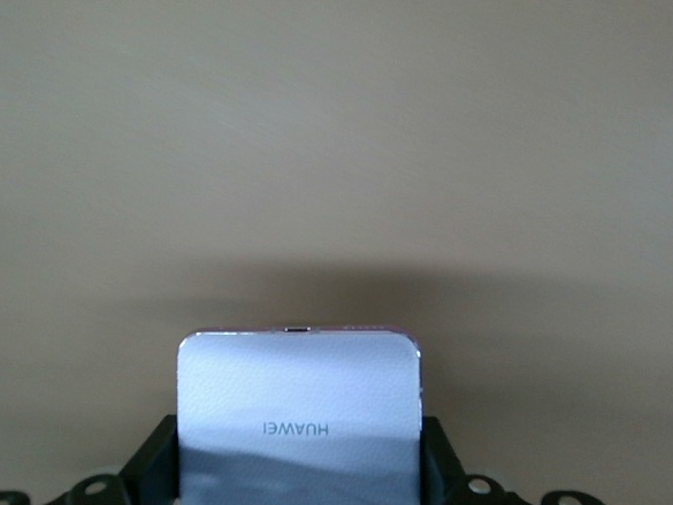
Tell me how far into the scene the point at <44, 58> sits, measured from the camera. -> 19.7 centimetres or so.
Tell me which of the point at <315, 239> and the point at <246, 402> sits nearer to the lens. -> The point at <246, 402> is closer to the camera.
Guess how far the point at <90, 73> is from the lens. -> Close to 19.8 centimetres.
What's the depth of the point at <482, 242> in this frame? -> Its depth is about 21.2 centimetres.
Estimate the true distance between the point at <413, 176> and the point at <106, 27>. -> Close to 15.2 centimetres.
